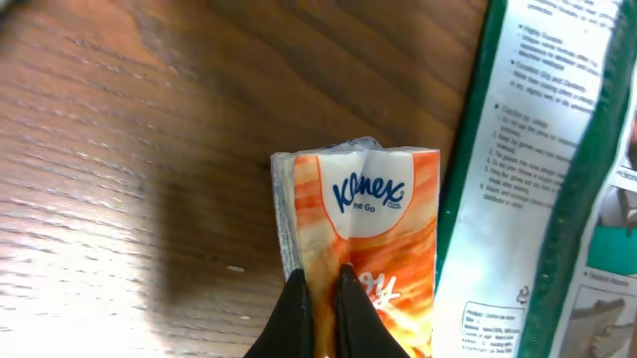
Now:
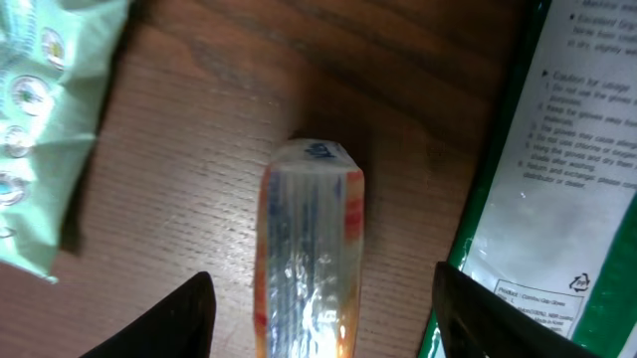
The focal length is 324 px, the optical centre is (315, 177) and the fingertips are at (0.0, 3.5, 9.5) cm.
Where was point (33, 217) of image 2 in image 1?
out of view
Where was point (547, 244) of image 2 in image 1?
[501, 261]
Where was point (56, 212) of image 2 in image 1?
out of view
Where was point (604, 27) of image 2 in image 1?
[532, 74]
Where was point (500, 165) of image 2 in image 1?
[465, 188]
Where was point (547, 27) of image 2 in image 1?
[496, 68]
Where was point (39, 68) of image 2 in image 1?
out of view
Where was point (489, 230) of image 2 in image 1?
[459, 251]
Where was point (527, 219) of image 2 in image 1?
[485, 238]
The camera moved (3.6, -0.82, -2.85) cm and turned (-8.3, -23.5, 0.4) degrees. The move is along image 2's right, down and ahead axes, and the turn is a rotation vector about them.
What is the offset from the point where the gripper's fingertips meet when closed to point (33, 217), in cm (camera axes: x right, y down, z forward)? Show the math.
Match in image 1: out of view, so can't triangulate
Estimated depth ≈ 12.0 cm
Right of the camera ≈ -10.6 cm
Down from the camera ≈ 1.5 cm
Offset = (right, down, depth) − fingertips = (-10.6, 1.5, 12.0) − (0.0, 3.5, 9.5) = (-10.6, -2.0, 2.5) cm
Between the fingers? no
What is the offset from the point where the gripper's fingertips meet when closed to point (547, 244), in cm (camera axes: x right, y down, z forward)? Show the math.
Match in image 1: (501, 261)
Lens distortion: small
With the camera's turn undone = (501, 261) rotated by (8.3, 23.5, -0.4) degrees = (738, 235)
Disparity in x = 738 − 547 = 191 px
Pixels from centre = 738 − 315 = 423 px
Depth = (focal length × move right − pixels from centre × move ahead) / disparity = (324 × 3.6 − 423 × (-2.85)) / 191 = (1166.4 − (-1205.55)) / 191 = 2371.95 / 191 = 12.4 cm
Right of the camera = (x − centre x) × depth / focal length = (547 − 315) × 12.4 / 324 = 8.9 cm
Down from the camera = (y − centre y) × depth / focal length = (244 − 177) × 12.4 / 324 = 2.6 cm
Offset = (right, down, depth) − fingertips = (8.9, 2.6, 12.4) − (0.0, 3.5, 9.5) = (8.9, -0.9, 2.9) cm
Between the fingers? no
